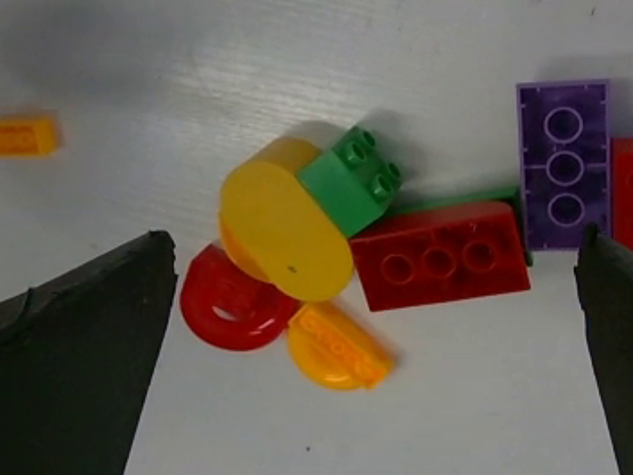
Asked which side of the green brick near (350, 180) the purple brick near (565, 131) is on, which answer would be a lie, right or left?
left
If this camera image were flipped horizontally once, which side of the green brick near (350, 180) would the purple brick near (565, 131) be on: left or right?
left
